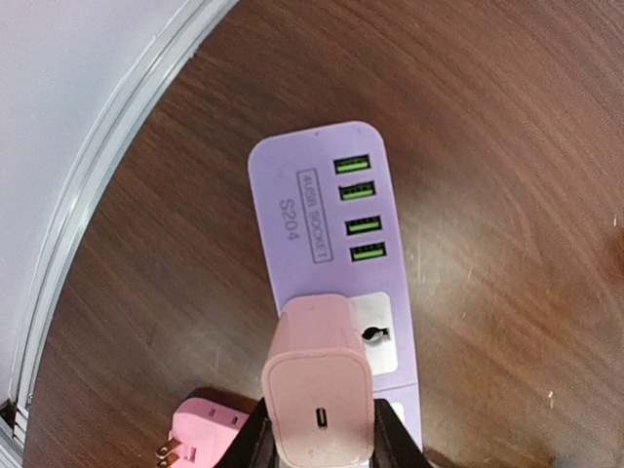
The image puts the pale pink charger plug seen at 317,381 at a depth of 7 centimetres.
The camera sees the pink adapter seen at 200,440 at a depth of 15 centimetres.
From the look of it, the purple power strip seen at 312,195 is 11 centimetres from the camera.
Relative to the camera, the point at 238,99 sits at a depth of 14 centimetres.
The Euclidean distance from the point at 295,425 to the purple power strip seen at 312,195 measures 7 centimetres.
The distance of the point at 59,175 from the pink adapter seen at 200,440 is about 16 centimetres.
